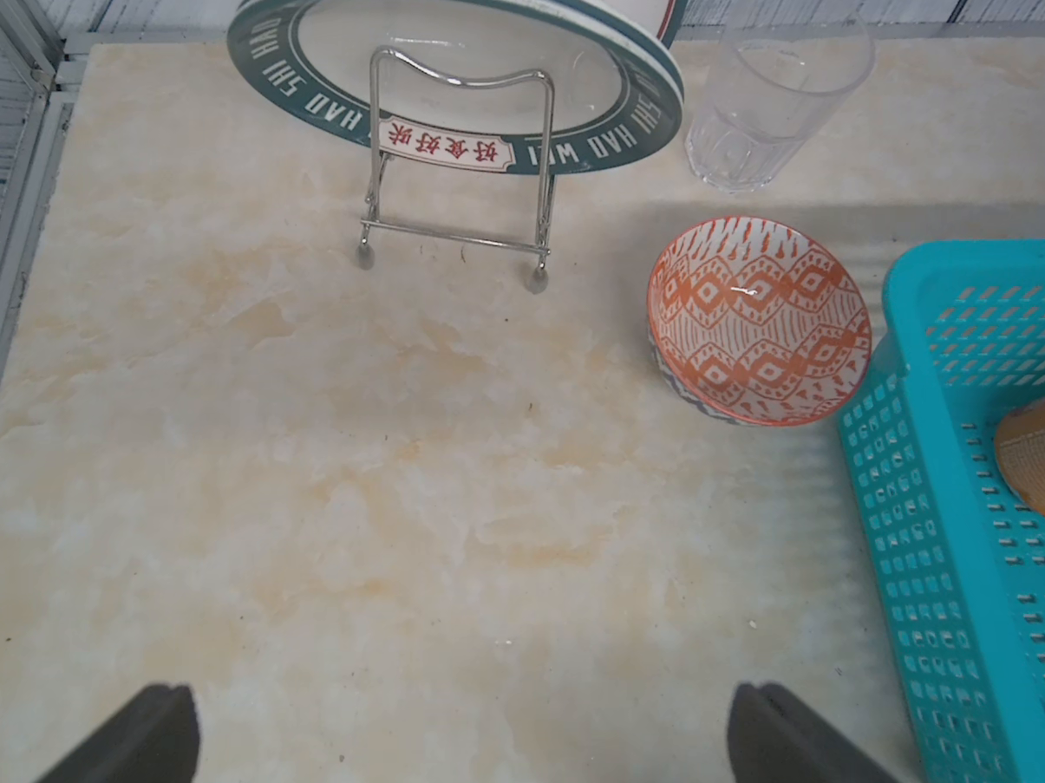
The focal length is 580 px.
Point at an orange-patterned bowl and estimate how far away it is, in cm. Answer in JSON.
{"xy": [757, 320], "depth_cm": 34.9}
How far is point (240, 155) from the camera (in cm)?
40.6
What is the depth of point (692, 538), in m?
0.318
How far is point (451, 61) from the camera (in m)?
0.260
